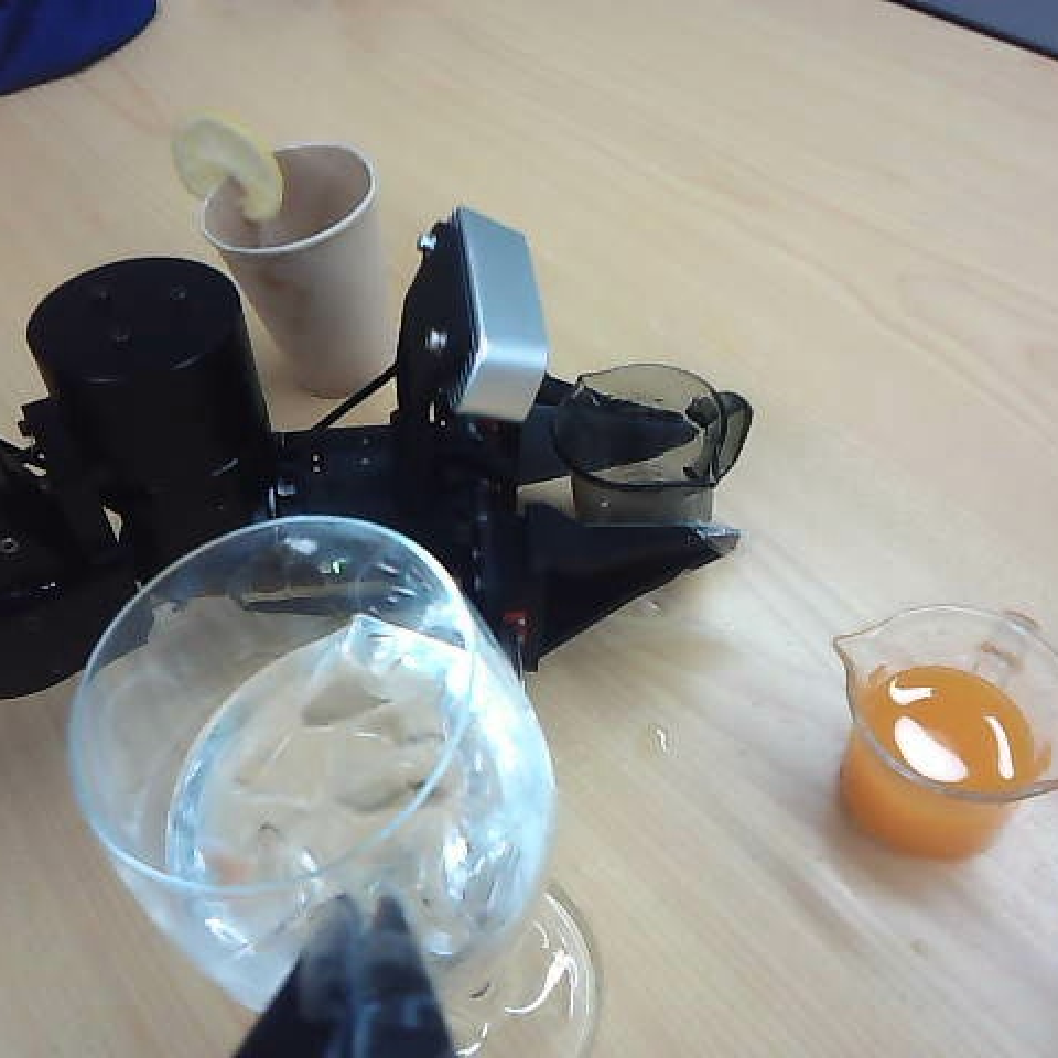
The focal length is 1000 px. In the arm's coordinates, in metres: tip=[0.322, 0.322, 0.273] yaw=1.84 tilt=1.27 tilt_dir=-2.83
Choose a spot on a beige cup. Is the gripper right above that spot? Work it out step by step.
Beige cup: at (307, 265)
Spot straight below the gripper: below the image
Error right in the image ≈ -0.081 m
Error up in the image ≈ 0.312 m
Image right, in the arm's axes = (cos(yaw), sin(yaw)) = (cos(1.84), sin(1.84)) = (-0.266, 0.964)
Image up, in the arm's axes = (-sin(yaw), cos(yaw)) = (-0.964, -0.266)
Move = error right × image right + error up × image up = -0.081 × (-0.266, 0.964) + 0.312 × (-0.964, -0.266) = (-0.279, -0.161) m
Target = tip + move = (0.322, 0.322) + (-0.279, -0.161) = (0.043, 0.161) m
Distance to move = √((-0.279)² + (-0.161)²) = 0.322 m
Lined up (within 0.02 m)? 0.322 ≥ 0.02, so no
